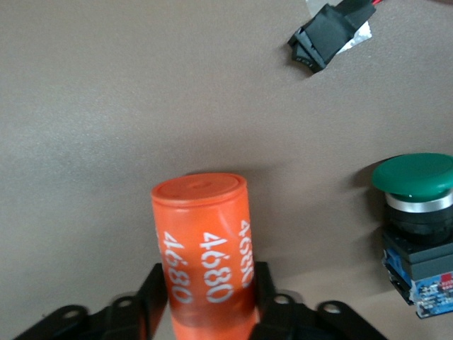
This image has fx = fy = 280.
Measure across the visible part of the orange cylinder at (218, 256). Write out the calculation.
Physical size ≈ 4.4 cm
Opposite edges: (162, 263), (253, 253)
Apparent size = √((253 − 162)² + (263 − 253)²) = 92 px
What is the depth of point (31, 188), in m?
0.160
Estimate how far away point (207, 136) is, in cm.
14.8
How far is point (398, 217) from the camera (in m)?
0.137
